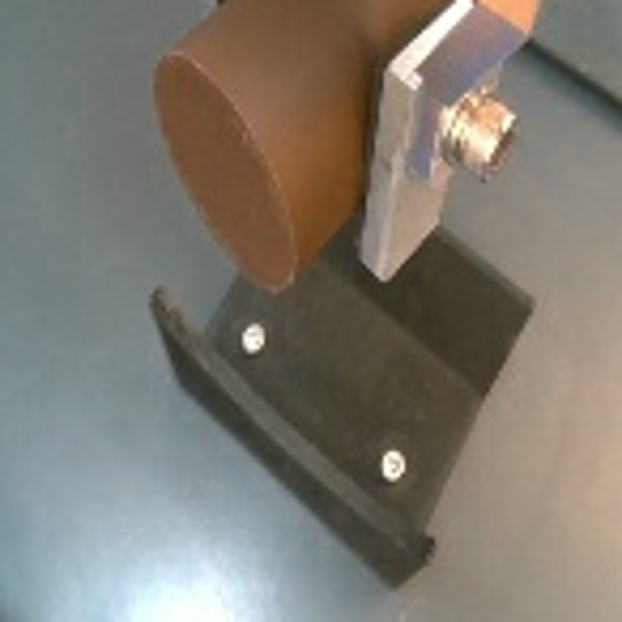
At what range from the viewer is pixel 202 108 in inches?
4.97

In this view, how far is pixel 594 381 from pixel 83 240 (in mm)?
254

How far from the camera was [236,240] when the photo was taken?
14.1 cm

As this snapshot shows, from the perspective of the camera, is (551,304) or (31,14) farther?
(31,14)

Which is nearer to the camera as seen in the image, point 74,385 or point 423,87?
point 423,87

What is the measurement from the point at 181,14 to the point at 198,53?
0.27 m

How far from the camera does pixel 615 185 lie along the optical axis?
0.35 meters

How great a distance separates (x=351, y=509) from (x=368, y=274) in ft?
0.34

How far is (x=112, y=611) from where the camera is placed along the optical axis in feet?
0.93

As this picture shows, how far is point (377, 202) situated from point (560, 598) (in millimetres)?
216

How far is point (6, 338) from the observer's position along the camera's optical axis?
0.32 m

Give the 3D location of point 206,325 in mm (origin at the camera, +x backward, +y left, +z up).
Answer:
(-314, 50, -5)

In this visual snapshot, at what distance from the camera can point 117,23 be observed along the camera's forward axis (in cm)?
37.2

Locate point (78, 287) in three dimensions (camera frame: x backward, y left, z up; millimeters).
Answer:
(-324, 115, 9)

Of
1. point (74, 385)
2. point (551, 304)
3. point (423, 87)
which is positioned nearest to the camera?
point (423, 87)

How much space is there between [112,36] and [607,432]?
29.9 centimetres

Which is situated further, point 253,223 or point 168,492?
point 168,492

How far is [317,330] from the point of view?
315 millimetres

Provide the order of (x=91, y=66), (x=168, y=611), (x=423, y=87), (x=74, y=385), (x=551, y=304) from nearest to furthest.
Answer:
(x=423, y=87), (x=168, y=611), (x=74, y=385), (x=551, y=304), (x=91, y=66)

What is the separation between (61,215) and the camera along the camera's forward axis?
336 millimetres

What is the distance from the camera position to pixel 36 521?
0.29 meters

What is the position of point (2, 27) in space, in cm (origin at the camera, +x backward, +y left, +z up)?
(-36.8, 17.7, 12.2)

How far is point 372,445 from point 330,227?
7.06 inches
